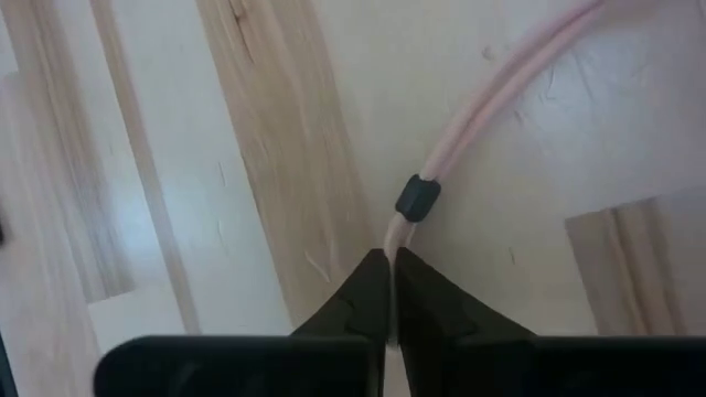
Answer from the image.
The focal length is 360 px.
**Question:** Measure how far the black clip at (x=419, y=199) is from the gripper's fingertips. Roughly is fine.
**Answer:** 1 in

